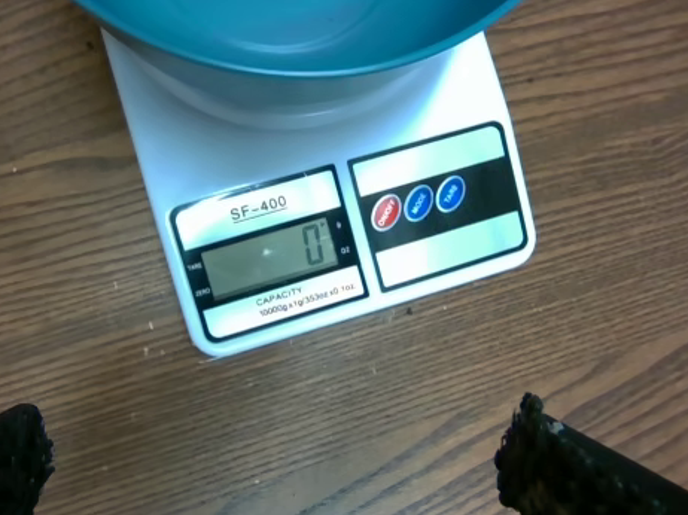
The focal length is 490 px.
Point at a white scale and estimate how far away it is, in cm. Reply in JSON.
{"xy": [332, 219], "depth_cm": 19.6}
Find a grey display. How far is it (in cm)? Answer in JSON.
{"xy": [286, 253], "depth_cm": 19.5}
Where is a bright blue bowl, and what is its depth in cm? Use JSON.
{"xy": [292, 36], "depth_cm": 19.2}
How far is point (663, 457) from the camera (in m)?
0.223
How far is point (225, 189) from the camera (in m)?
0.190
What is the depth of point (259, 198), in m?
0.192
